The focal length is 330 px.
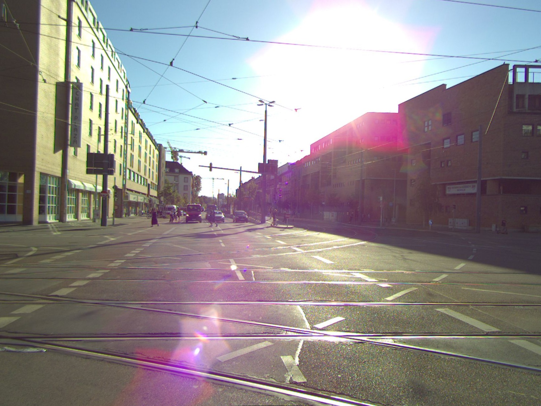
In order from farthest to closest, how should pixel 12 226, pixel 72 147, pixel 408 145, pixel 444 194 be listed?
1. pixel 408 145
2. pixel 444 194
3. pixel 72 147
4. pixel 12 226

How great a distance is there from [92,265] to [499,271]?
11.3 meters

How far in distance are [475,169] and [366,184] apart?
29.8 meters

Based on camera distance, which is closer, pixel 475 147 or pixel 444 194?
pixel 475 147

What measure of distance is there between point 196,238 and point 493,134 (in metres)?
42.3

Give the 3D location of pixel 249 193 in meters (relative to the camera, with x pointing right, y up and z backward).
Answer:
(-3.55, 1.55, -56.43)

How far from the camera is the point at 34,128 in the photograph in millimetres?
24589

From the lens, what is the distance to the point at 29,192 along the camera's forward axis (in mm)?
24513

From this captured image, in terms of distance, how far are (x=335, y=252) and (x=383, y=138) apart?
59732 mm

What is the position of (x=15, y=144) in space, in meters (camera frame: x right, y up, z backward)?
(-18.66, 4.11, -24.45)

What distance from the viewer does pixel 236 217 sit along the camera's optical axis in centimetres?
4406

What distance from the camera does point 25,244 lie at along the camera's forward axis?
1327cm

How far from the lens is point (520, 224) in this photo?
1635 inches

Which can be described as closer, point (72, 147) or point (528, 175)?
point (72, 147)

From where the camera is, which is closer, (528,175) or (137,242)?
(137,242)

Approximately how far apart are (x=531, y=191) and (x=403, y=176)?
24.4m

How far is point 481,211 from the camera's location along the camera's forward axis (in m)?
43.8

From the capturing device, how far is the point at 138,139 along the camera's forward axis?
66594 millimetres

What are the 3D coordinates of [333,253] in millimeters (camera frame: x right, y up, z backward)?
(2337, -1819, -12320)

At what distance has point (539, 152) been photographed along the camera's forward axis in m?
42.7

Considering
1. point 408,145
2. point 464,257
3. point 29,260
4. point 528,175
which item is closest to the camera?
point 29,260

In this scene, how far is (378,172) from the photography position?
66769 mm

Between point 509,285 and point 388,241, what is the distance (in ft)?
35.2
